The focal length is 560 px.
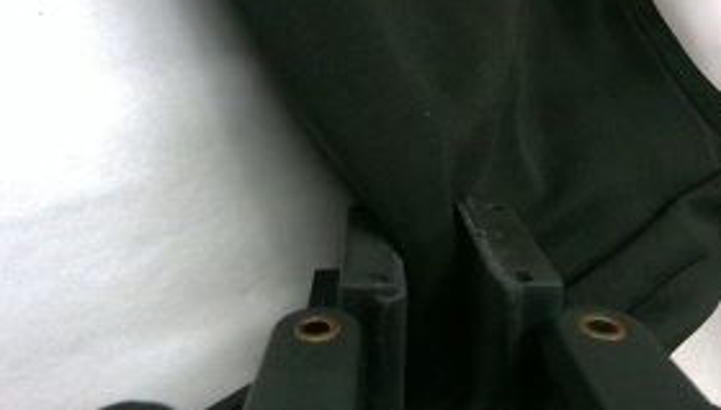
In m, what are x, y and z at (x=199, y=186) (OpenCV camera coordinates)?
(-0.033, -0.004, 0.115)

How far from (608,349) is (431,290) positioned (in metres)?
0.033

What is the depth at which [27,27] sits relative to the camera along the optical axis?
10.5 cm

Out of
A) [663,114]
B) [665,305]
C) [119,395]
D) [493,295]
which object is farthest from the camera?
[663,114]

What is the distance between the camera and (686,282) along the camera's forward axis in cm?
18.8

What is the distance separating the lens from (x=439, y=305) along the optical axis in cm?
9.4

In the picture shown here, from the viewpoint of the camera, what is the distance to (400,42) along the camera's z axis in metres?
0.120

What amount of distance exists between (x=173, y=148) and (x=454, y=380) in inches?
2.76

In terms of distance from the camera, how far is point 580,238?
0.169 meters

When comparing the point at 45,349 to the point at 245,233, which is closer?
the point at 45,349

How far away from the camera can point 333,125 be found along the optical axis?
3.89 inches

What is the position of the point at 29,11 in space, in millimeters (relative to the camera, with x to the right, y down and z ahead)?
(-62, -36, 105)

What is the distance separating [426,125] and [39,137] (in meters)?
0.070

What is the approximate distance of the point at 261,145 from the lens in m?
0.124

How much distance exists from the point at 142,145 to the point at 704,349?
0.194 m

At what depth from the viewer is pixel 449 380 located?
0.093 meters

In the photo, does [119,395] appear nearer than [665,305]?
Yes

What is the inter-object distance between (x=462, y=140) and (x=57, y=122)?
81 mm

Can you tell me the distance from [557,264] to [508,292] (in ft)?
0.313

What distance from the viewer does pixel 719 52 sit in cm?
25.6

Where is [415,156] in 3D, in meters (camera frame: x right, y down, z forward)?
(0.010, -0.009, 0.102)

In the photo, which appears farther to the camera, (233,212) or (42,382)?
(233,212)

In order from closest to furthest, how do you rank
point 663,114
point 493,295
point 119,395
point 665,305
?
point 493,295
point 119,395
point 665,305
point 663,114
